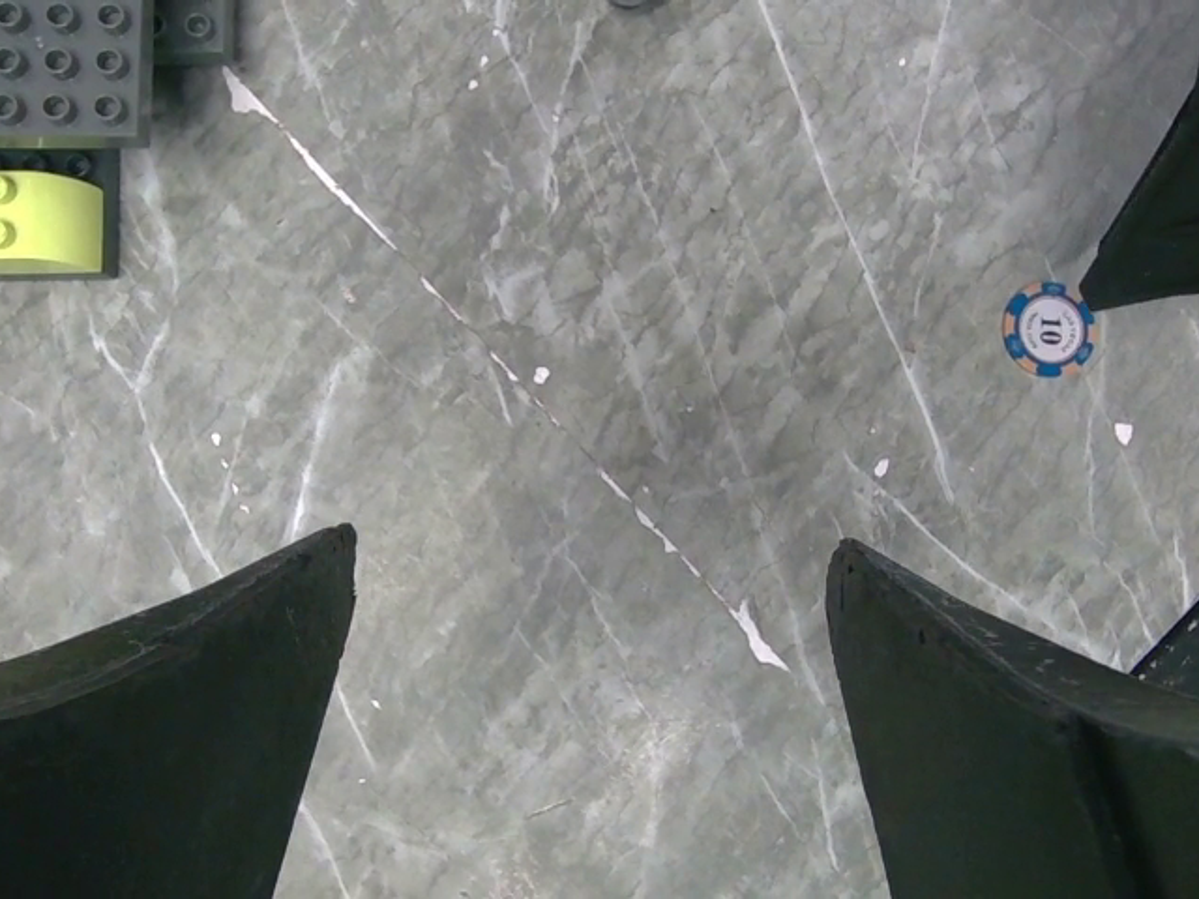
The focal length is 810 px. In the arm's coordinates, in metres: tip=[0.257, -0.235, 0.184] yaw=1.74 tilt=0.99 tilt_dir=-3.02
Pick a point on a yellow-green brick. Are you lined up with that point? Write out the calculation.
Yellow-green brick: at (19, 220)
Going straight down, the gripper lands at: (573, 543)
Gap right in the picture ≈ -0.199 m
Gap up in the picture ≈ 0.110 m
Picture right, in the arm's axes = (cos(yaw), sin(yaw)) = (cos(1.74), sin(1.74)) = (-0.168, 0.986)
Picture up, in the arm's axes = (-sin(yaw), cos(yaw)) = (-0.986, -0.168)
Move = gap right × picture right + gap up × picture up = -0.199 × (-0.168, 0.986) + 0.110 × (-0.986, -0.168) = (-0.075, -0.215) m
New position = tip + move = (0.257, -0.235) + (-0.075, -0.215) = (0.182, -0.450) m
Length of the move = √((-0.075)² + (-0.215)²) = 0.228 m
Lined up (within 0.02 m)? 0.228 ≥ 0.02, so no
